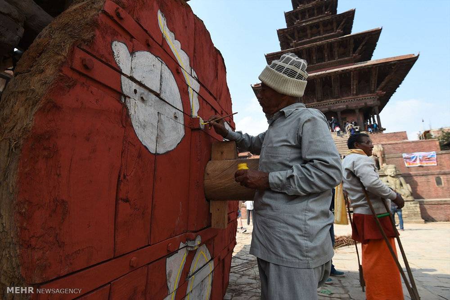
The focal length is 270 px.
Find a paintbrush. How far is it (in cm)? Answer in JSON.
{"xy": [218, 118], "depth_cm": 132.2}
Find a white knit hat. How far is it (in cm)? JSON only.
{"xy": [286, 75], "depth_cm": 110.5}
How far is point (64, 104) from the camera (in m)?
0.747
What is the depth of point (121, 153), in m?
0.877
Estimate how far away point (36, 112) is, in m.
0.710
